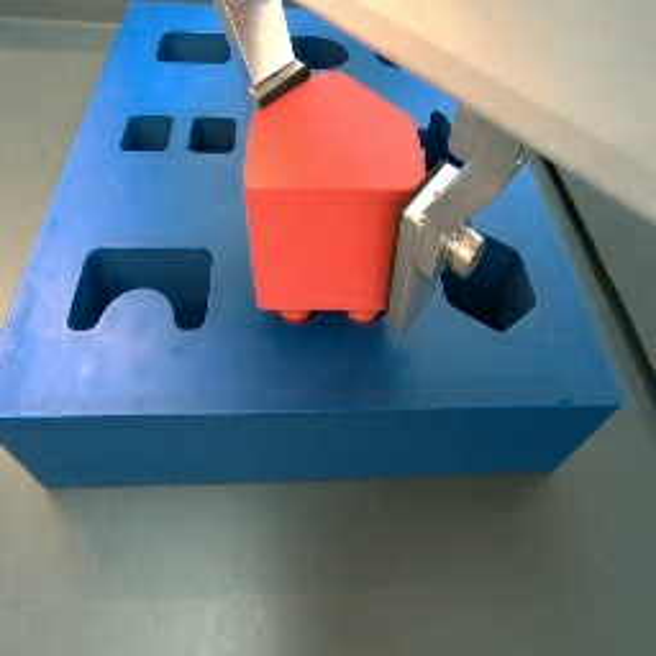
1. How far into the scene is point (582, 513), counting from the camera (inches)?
7in
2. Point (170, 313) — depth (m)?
0.15m
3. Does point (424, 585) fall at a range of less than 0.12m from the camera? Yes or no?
no
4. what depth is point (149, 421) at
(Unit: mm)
134mm
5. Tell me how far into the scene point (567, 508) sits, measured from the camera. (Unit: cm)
18cm
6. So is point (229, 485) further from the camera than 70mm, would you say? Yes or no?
yes
